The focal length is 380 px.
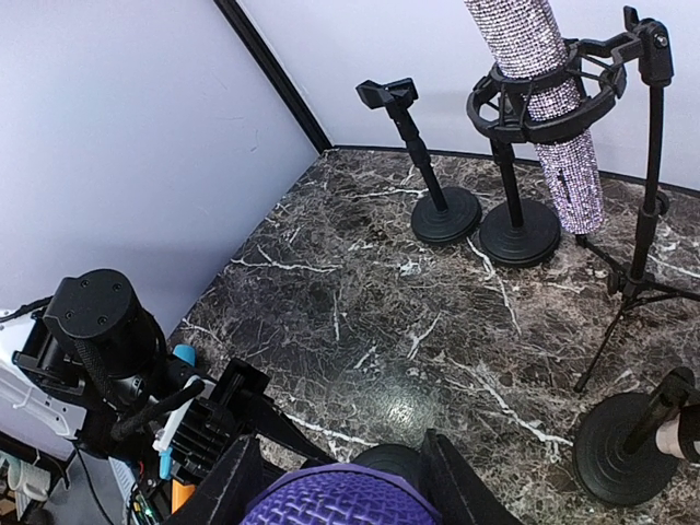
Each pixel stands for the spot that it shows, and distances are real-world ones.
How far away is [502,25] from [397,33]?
0.452m

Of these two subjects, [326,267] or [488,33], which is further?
[326,267]

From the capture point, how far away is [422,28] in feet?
1.581

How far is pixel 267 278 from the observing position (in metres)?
0.667

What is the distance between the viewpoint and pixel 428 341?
1.440 ft

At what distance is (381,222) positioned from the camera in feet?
2.011

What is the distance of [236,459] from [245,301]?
1.953ft

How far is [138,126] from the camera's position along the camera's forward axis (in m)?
0.616

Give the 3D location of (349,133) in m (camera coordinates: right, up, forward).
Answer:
(0.022, 0.299, 0.831)

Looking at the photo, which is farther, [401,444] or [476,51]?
[476,51]

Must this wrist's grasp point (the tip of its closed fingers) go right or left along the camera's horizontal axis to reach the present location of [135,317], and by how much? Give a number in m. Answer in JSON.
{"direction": "left", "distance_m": 0.136}

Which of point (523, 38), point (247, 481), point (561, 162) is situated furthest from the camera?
point (561, 162)

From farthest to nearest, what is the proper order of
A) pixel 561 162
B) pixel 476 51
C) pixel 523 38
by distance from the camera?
pixel 476 51
pixel 561 162
pixel 523 38

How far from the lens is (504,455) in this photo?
31.3cm

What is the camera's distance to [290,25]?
634 millimetres

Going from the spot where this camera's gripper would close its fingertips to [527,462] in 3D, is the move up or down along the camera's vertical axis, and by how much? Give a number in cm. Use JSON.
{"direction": "down", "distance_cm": 14.0}

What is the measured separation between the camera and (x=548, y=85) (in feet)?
0.506

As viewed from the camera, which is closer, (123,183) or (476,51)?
(476,51)

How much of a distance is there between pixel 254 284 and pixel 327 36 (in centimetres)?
48.2

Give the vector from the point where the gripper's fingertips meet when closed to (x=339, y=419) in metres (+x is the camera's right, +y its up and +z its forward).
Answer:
(-0.001, -0.137, 0.335)

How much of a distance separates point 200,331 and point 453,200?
503 mm

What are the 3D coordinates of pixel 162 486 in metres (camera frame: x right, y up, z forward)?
(-0.277, -0.347, 0.469)

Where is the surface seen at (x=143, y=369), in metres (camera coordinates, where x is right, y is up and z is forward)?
(-0.143, -0.077, 0.240)

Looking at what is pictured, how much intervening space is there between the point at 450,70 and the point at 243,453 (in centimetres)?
59.1

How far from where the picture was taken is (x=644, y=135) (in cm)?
36.9

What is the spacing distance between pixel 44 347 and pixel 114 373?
10.0cm

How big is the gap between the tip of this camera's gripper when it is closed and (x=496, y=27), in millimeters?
190
